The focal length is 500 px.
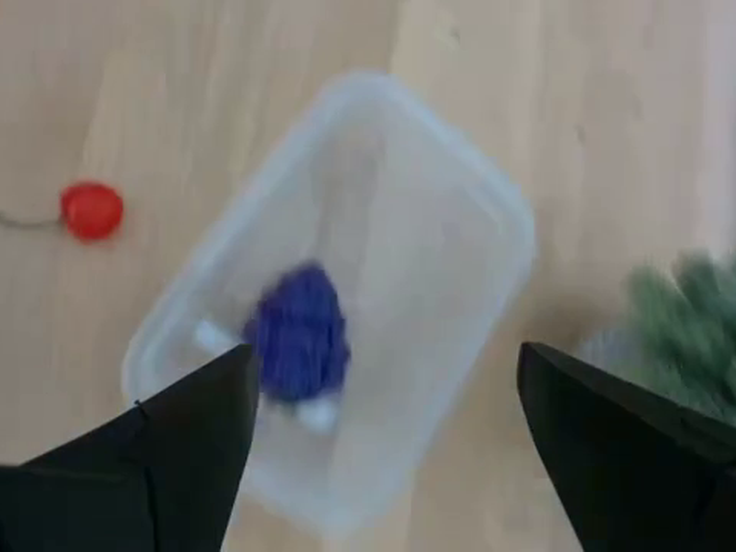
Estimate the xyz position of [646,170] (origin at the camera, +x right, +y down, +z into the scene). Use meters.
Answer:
(0.185, -0.070, 0.340)

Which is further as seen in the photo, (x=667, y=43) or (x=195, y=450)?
(x=667, y=43)

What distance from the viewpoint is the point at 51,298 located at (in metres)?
0.208

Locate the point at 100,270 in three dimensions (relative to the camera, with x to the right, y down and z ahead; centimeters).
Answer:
(-12.1, -0.2, 21.6)

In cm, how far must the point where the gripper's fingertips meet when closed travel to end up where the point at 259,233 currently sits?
15.1

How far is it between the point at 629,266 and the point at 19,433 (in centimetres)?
35.1

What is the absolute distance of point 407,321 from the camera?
0.270 m

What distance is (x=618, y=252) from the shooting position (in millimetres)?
327

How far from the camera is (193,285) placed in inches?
9.07

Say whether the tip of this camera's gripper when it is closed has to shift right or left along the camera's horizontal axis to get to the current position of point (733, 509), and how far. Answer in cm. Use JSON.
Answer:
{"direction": "right", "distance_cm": 3.6}

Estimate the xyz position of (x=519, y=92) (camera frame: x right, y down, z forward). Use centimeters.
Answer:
(9.1, -11.1, 30.6)

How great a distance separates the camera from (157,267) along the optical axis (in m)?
0.225

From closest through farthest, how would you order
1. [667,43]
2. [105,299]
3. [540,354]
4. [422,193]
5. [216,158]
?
[540,354] < [105,299] < [216,158] < [422,193] < [667,43]

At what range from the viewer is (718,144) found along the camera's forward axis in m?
0.366

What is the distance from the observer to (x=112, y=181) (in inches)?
8.66

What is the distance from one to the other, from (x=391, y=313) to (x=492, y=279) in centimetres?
6.7

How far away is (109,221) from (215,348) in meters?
0.074

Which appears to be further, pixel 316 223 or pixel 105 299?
pixel 316 223

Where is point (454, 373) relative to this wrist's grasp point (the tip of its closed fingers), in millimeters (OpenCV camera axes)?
(44, 35, 170)

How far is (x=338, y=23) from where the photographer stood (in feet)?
0.869

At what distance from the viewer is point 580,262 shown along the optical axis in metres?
0.315

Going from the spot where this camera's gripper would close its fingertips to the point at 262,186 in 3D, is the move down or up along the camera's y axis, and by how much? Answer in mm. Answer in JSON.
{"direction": "up", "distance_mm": 64}

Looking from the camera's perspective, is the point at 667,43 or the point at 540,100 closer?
the point at 540,100

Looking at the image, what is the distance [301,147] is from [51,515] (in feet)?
0.754

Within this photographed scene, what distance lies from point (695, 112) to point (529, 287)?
190 millimetres

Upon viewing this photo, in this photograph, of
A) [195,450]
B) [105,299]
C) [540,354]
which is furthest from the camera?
[105,299]

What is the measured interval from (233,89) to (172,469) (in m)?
0.219
